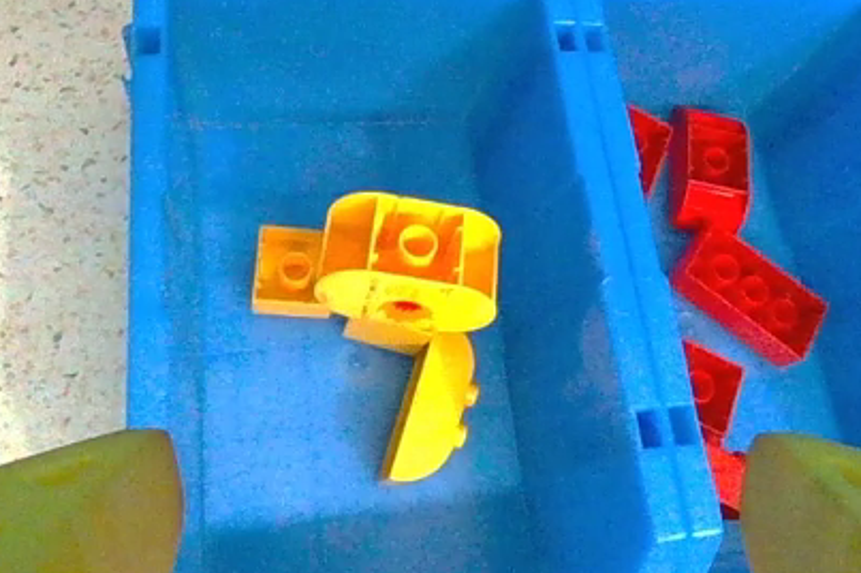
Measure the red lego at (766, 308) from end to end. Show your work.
True span ≈ 6.9 cm
Edge pixels: (687, 250), (811, 341)
Span in the image = √((811 - 687)² + (341 - 250)²) = 154 px
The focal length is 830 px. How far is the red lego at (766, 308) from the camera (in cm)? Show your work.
Depth = focal length · true span / span in the image = 830 · 6.9 / 154 = 37.2 cm
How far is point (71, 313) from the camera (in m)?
0.33
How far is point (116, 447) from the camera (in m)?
0.08
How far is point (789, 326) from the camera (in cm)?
37.0
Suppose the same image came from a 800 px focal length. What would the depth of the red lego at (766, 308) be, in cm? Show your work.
Depth = focal length · true span / span in the image = 800 · 6.9 / 154 = 35.8 cm
